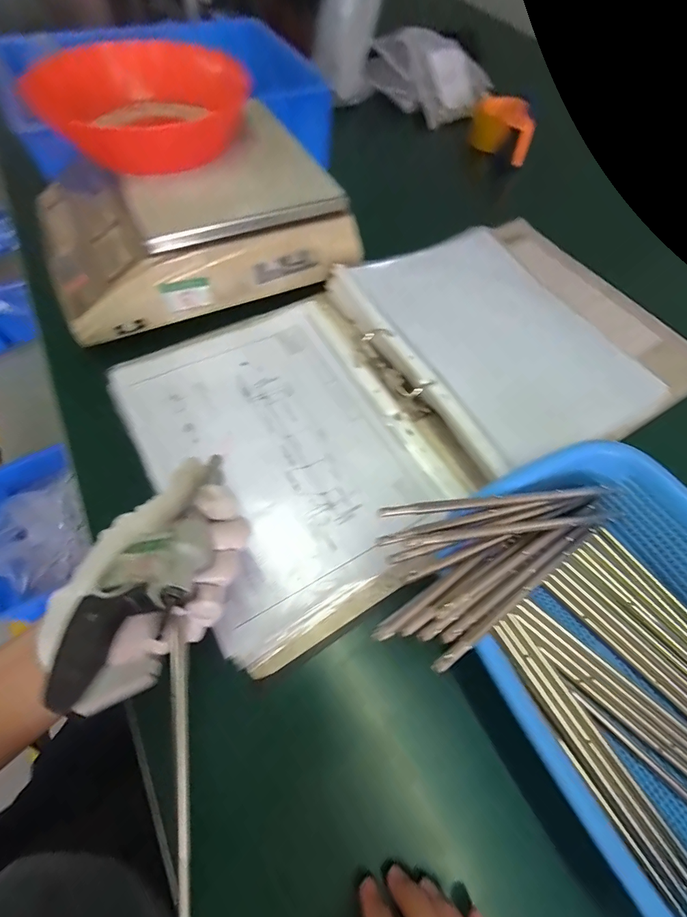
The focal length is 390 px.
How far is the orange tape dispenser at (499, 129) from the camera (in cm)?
66.2
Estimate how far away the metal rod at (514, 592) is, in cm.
26.9
